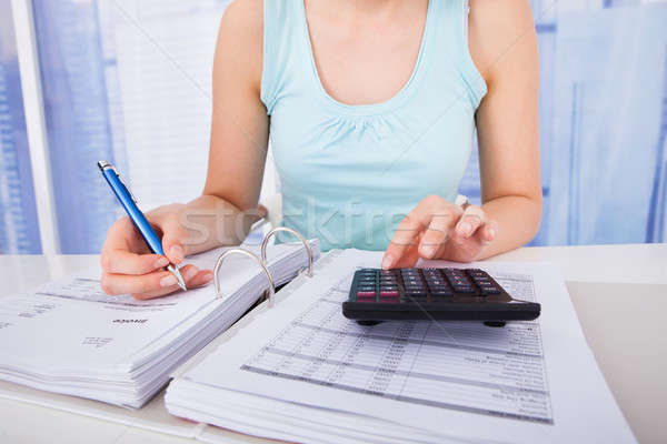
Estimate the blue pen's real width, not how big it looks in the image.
0.011 m
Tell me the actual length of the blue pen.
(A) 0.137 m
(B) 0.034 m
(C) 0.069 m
(A)
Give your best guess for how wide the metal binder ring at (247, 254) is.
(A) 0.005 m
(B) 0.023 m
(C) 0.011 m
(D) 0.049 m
(D)
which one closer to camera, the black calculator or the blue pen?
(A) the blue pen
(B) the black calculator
(B)
